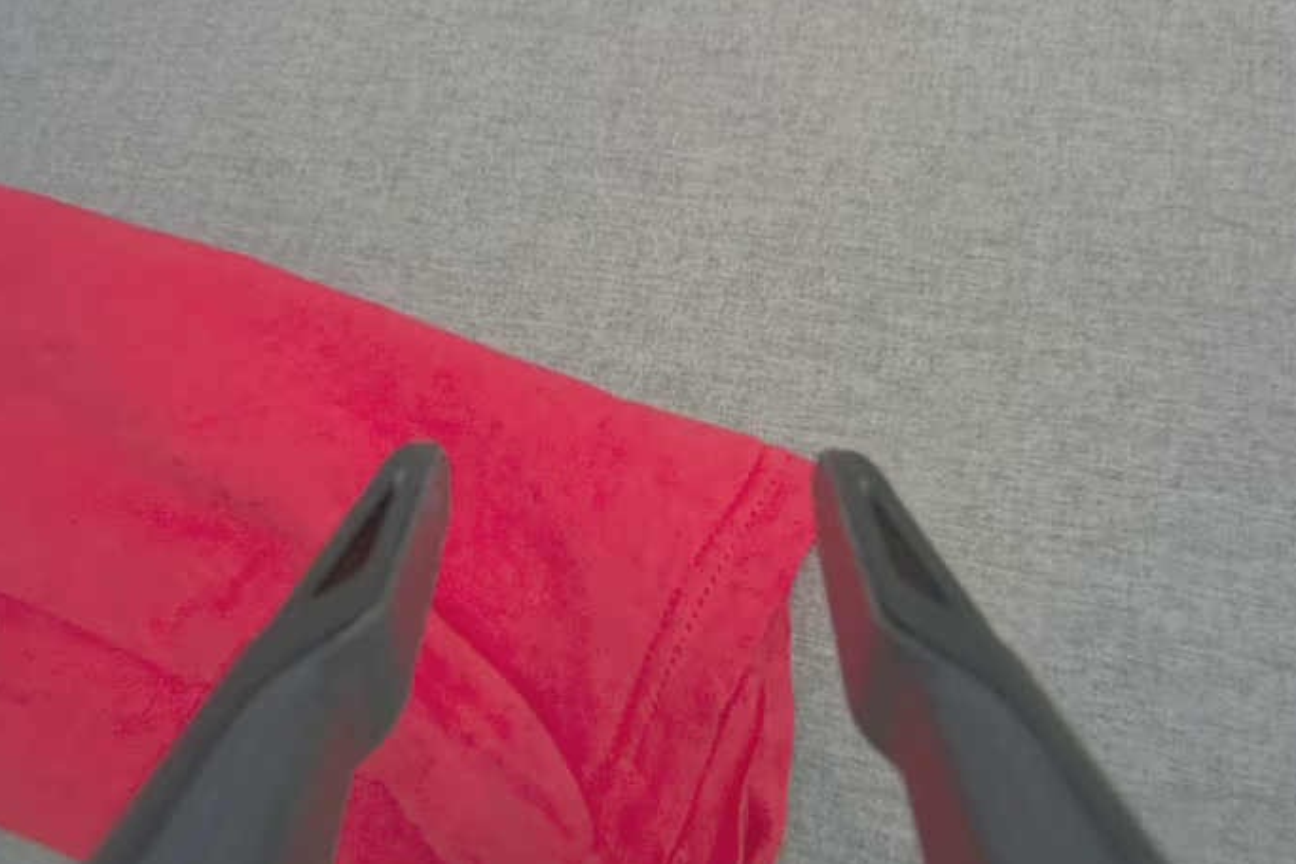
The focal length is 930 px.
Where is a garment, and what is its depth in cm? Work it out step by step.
Pixel: (48, 429)
Edge pixels: (0, 827), (208, 247)
Apparent span = √((208 - 0)² + (827 - 247)²) = 616 px
True span ≈ 14.1 cm
Distance = focal length · true span / apparent span = 930 · 14.1 / 616 = 21.3 cm
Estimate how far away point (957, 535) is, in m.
0.18
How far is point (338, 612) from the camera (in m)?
0.08
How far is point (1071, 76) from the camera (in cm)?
21.8
